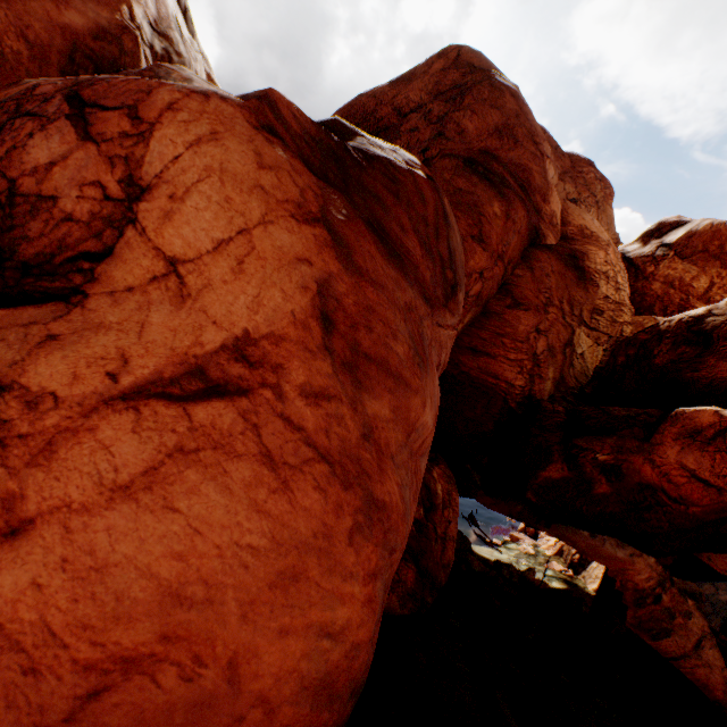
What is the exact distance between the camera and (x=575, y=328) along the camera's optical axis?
21.5m

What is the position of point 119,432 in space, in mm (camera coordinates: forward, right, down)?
(5625, -3771, 1063)

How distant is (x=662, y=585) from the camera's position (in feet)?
53.6

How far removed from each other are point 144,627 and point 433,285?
10605mm

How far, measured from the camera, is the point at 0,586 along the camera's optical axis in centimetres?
474

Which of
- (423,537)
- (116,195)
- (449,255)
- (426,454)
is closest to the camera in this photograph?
(116,195)

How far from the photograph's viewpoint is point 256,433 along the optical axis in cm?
655

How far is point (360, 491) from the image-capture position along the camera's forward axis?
7.31 meters

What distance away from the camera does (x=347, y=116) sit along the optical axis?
95.1ft

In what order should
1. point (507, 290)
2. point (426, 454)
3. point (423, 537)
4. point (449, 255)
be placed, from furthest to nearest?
point (507, 290) → point (423, 537) → point (449, 255) → point (426, 454)

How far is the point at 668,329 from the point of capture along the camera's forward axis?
17203 millimetres

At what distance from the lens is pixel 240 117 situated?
828 cm

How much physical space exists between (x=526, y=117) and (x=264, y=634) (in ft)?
95.0

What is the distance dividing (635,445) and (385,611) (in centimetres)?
1127

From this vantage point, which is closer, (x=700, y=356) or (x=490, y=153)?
(x=700, y=356)

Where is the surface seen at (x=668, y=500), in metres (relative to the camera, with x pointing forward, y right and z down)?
(13.72, 11.51, 5.17)

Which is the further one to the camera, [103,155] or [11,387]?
[103,155]

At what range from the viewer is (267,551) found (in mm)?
6199

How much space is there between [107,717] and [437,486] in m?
13.6

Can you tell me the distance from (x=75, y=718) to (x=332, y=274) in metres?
8.05

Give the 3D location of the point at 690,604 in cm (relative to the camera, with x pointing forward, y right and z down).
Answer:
(1633, 1467, 1084)

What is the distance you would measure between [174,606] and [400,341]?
6484 millimetres
